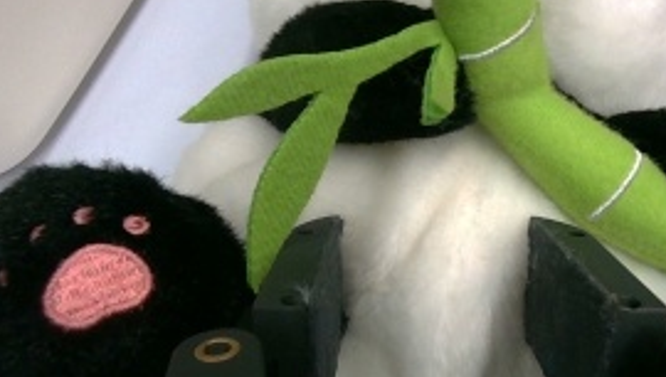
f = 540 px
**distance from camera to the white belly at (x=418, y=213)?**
In this image, the depth of the white belly at (x=418, y=213) is roughly 12.5 cm.

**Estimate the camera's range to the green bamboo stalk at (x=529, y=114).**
Looking through the camera, the green bamboo stalk at (x=529, y=114) is about 11.7 cm away.

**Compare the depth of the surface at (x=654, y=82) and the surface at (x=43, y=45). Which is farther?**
Of the two, the surface at (x=654, y=82) and the surface at (x=43, y=45), the farther is the surface at (x=43, y=45).

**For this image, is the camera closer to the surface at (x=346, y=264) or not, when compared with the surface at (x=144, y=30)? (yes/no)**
yes

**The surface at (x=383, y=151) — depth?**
From the viewpoint of this photo, the surface at (x=383, y=151) is 13.5 cm away.

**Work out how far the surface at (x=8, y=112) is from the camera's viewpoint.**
From the lens, the surface at (x=8, y=112) is about 20.5 cm away.

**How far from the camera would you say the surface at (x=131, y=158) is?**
The distance between the camera and the surface at (x=131, y=158) comes out to 22.7 cm.

